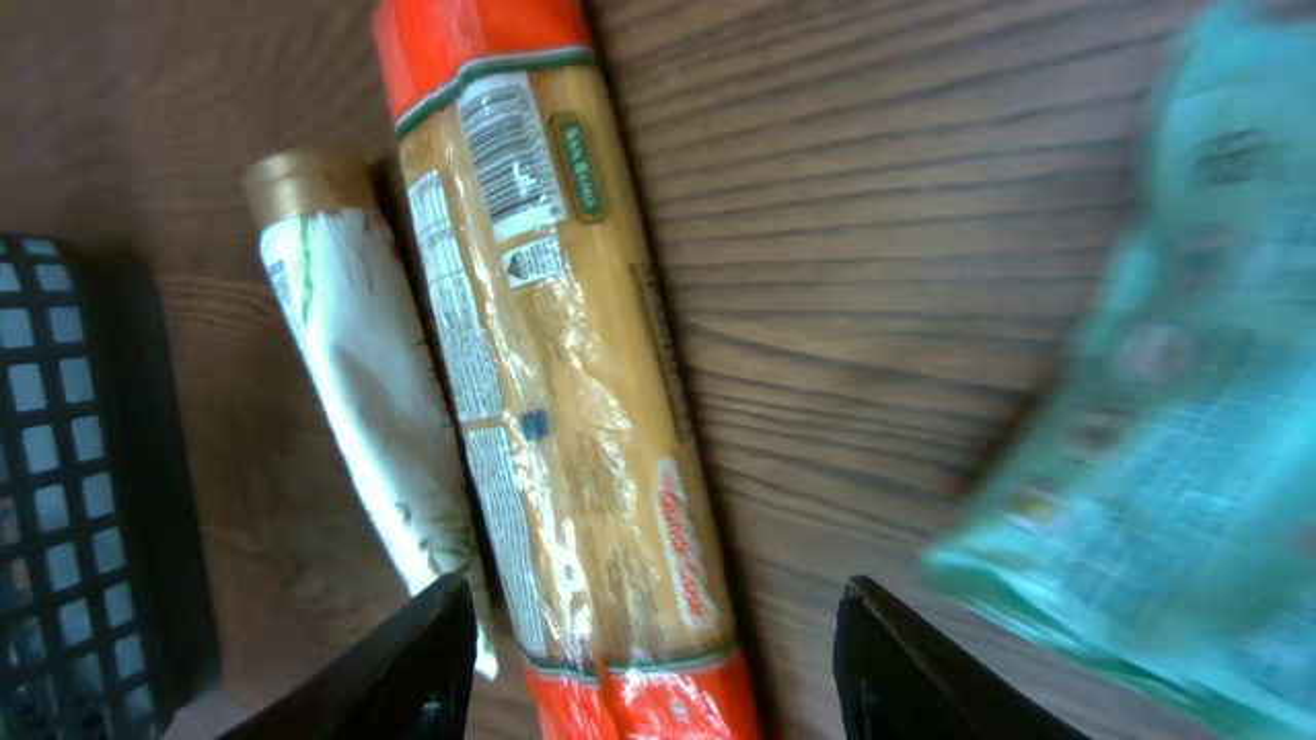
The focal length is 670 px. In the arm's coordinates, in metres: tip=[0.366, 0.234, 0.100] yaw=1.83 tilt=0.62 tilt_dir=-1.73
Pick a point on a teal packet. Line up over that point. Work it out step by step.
Teal packet: at (1131, 547)
Going straight down, the gripper lands at: (867, 433)
Error right in the picture ~ 0.060 m
Error up in the picture ~ -0.004 m
Picture right, in the arm's axes = (cos(yaw), sin(yaw)) = (cos(1.83), sin(1.83)) = (-0.256, 0.967)
Picture up, in the arm's axes = (-sin(yaw), cos(yaw)) = (-0.967, -0.256)
Move = error right * picture right + error up * picture up = 0.060 * (-0.256, 0.967) + (-0.004) * (-0.967, -0.256) = (-0.011, 0.059) m
Target = tip + move = (0.366, 0.234) + (-0.011, 0.059) = (0.355, 0.293) m
Distance to move = sqrt((-0.011)**2 + 0.059**2) = 0.060 m
Lined up before the move (within 0.02 m)? 0.060 >= 0.02, so no
